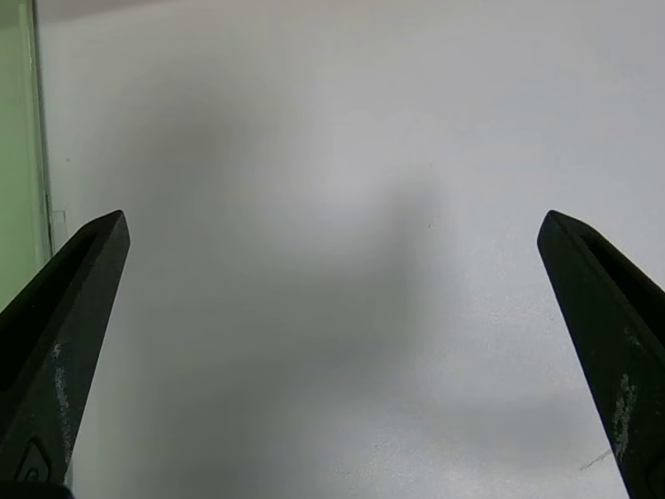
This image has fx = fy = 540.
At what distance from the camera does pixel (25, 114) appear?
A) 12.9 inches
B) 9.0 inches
B)
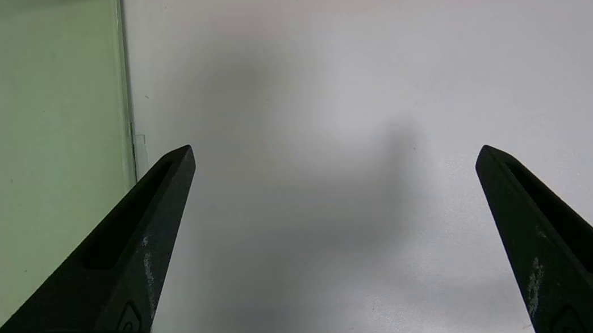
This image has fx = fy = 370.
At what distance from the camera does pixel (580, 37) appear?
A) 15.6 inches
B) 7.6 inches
B)
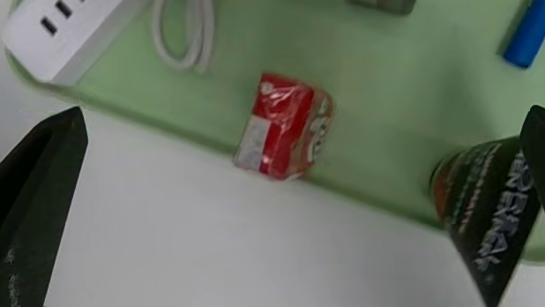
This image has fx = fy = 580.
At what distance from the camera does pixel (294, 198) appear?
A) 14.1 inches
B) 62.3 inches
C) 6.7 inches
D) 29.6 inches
A)
